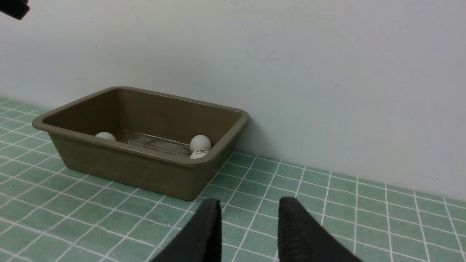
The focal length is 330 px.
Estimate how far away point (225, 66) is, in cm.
61.3
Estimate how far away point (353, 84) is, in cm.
55.4
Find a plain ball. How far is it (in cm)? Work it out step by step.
Position in the image: (199, 141)
Edges: (190, 144), (210, 141)
Span in the image = √((210 − 190)² + (144 − 141)²) = 20 px
Physical span ≈ 3.8 cm
Depth = focal length × physical span / span in the image = 330 × 3.8 / 20 = 62.7 cm
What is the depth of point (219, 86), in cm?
63.4
